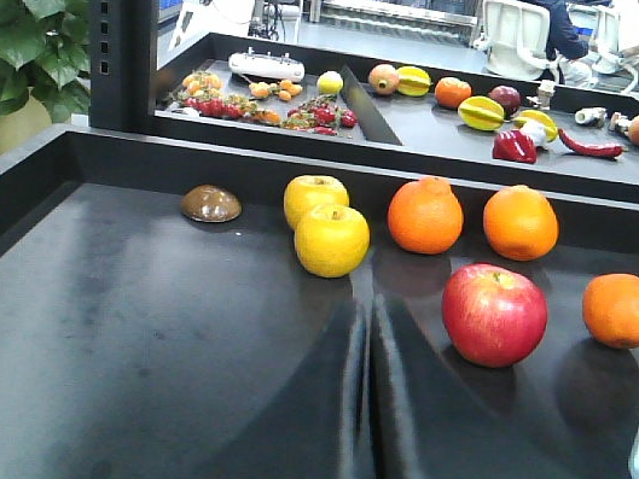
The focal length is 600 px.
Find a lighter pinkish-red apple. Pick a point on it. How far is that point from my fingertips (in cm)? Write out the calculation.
Where the fingertips would meet: at (368, 337), depth ≈ 12.0 cm
Lighter pinkish-red apple: at (492, 313), depth ≈ 53.8 cm
Forward = object depth − fingertip depth = 53.8 − 12.0 = 41.8 cm
Right of the fingertips ≈ 11.1 cm
Down from the fingertips ≈ 8.2 cm
Total distance = √(forward² + right² + down²) = √(41.8² + 11.1² + 8.2²) = 44.0 cm
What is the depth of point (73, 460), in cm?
39.9
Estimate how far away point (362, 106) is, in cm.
128.6
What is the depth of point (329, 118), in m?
1.182
